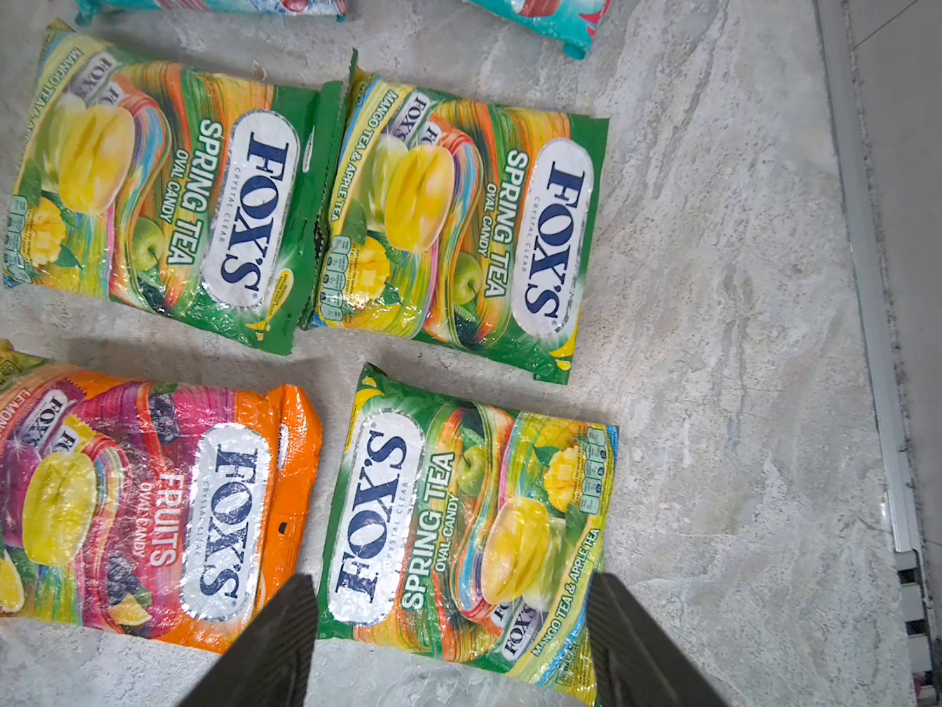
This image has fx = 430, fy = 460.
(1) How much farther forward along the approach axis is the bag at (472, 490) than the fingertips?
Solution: about 10.6 centimeters
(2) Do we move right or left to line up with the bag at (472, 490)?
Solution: right
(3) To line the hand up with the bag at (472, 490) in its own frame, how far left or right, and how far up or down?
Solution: 1.5 centimeters right; 7.0 centimeters down
